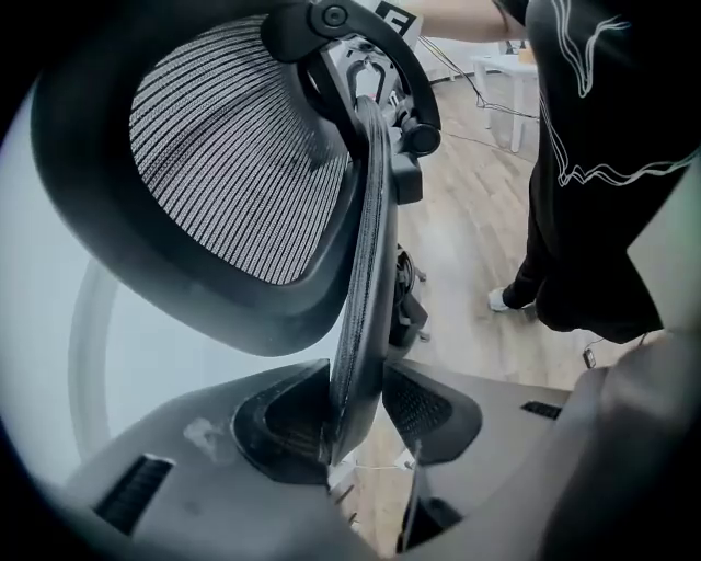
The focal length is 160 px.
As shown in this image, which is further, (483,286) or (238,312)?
(483,286)

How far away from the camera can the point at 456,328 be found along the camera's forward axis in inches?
34.34

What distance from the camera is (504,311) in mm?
745

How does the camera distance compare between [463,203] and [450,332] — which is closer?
[450,332]

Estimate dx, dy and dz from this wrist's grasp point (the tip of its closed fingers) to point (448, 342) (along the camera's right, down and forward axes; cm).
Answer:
(55.9, 32.1, 75.9)

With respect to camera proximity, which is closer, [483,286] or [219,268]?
[219,268]

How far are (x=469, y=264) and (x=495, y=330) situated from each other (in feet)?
1.410

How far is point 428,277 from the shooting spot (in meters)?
1.054

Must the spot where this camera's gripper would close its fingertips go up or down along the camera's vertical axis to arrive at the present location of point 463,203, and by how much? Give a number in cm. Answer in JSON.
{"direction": "up", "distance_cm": 61.9}

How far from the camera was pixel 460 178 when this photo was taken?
3.558 feet

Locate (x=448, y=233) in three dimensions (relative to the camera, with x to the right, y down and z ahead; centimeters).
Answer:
(67.0, -32.0, 104.6)

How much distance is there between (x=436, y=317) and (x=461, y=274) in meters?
0.317

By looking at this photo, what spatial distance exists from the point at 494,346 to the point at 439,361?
12.80 inches

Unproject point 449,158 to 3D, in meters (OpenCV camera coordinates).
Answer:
(0.878, -1.103, 1.178)

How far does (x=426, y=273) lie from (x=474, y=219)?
0.520 metres

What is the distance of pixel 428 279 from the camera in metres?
1.050

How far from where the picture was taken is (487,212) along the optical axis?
91.6cm

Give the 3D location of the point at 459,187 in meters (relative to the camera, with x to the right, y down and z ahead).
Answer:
(0.837, -0.721, 1.072)

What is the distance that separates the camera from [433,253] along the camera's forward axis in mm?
1076

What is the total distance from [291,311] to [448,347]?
1.035 metres

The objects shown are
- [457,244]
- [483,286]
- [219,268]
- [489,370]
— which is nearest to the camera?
[219,268]

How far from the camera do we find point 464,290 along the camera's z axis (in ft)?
2.968

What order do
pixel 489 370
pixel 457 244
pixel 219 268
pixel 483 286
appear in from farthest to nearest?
pixel 457 244, pixel 483 286, pixel 489 370, pixel 219 268

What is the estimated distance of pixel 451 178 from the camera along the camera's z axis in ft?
3.695

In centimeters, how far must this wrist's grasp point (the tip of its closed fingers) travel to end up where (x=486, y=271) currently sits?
110.9

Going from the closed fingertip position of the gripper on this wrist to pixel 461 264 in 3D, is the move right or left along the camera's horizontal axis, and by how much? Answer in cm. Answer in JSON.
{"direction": "right", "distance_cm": 69.3}

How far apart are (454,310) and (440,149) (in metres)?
1.526
